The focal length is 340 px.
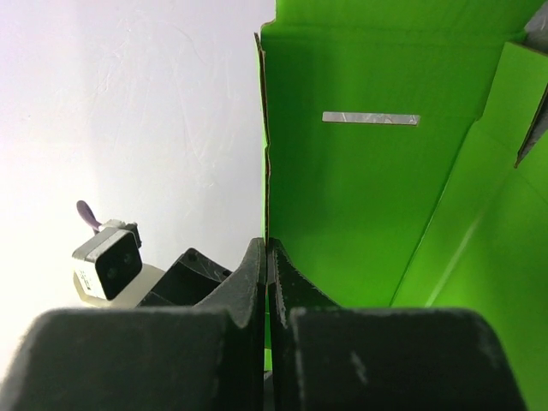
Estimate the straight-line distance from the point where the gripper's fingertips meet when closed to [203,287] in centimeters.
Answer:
14.4

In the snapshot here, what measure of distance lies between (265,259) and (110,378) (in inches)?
3.62

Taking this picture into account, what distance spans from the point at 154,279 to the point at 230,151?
0.452 metres

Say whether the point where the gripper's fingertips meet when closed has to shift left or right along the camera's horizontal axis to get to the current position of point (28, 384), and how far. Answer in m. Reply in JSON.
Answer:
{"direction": "left", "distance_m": 0.020}

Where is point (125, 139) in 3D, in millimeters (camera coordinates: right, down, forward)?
(-301, -137, 683)

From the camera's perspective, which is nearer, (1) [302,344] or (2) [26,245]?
(1) [302,344]

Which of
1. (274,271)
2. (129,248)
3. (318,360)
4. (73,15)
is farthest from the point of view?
(73,15)

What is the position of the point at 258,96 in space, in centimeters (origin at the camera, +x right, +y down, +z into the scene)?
(-2.9, -22.3, 68.1)

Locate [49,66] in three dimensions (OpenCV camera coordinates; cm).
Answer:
(-43.3, -27.1, 64.3)

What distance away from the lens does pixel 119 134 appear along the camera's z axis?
68.0 cm

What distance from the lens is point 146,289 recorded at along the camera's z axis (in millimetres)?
275

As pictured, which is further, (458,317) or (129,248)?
(129,248)

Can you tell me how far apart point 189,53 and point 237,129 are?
173mm

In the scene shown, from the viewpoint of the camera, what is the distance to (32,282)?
735 millimetres

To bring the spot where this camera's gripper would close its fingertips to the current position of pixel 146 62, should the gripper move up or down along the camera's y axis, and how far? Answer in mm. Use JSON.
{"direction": "up", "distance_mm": 300}

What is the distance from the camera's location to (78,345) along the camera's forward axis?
0.032 m

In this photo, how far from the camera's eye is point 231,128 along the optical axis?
2.274 feet

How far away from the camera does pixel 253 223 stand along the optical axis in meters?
0.741

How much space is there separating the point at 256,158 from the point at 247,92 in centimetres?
13.4

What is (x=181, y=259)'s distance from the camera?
0.277 metres

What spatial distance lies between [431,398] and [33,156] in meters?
0.830

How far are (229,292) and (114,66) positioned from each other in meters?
0.702

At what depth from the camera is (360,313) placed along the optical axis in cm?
3.4

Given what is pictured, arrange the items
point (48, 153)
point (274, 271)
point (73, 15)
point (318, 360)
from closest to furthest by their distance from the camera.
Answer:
point (318, 360) < point (274, 271) < point (73, 15) < point (48, 153)

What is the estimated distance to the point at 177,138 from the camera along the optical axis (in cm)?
69.0

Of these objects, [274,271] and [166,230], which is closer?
[274,271]

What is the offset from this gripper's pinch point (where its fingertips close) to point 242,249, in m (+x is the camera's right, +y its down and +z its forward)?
(-0.064, 0.079, 0.603)
